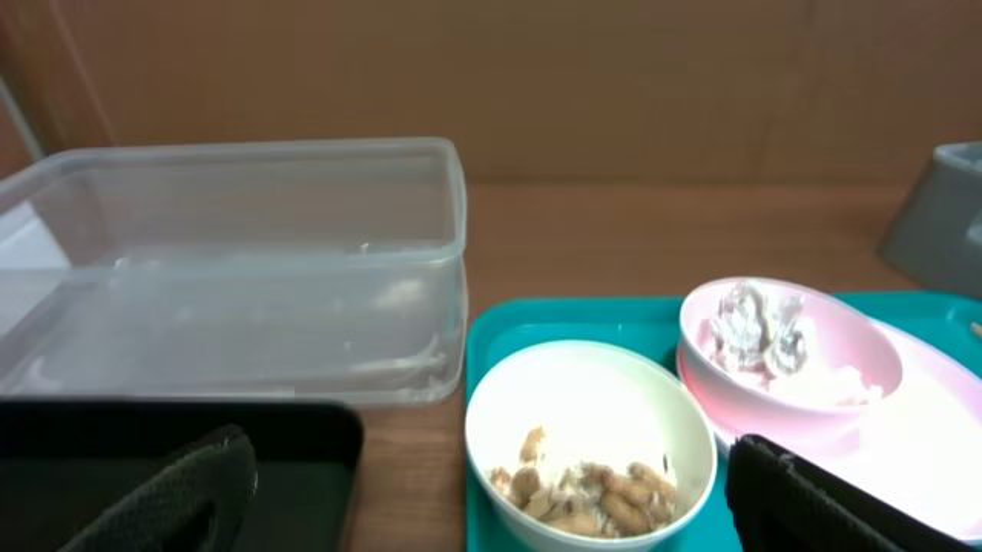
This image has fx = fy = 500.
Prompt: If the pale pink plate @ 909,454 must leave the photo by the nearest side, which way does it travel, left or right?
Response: right

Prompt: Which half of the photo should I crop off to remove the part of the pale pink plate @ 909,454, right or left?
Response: right

